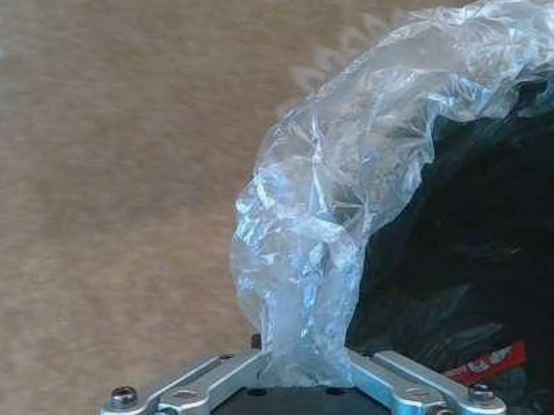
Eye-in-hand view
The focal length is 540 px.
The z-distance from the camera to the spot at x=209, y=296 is 49 cm.
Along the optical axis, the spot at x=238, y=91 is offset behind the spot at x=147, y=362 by 14 cm.
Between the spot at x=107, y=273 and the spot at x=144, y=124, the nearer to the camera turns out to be the spot at x=107, y=273.
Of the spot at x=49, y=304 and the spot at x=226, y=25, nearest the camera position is the spot at x=49, y=304.
